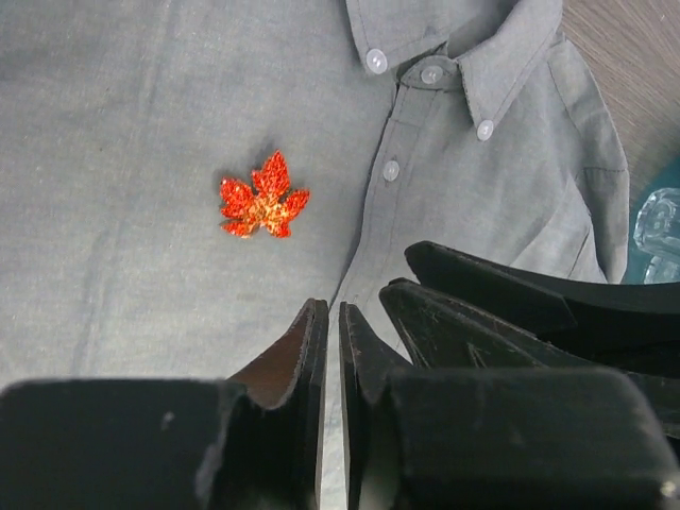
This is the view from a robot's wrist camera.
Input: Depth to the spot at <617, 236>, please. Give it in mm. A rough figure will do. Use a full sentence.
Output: In this image, the depth of the spot at <617, 236> is roughly 332 mm.
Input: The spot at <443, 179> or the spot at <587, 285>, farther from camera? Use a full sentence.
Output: Of the spot at <443, 179> and the spot at <587, 285>, the camera is farther from the spot at <443, 179>.
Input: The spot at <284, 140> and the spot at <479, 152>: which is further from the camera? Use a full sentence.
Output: Of the spot at <284, 140> and the spot at <479, 152>, the one with the larger depth is the spot at <479, 152>.
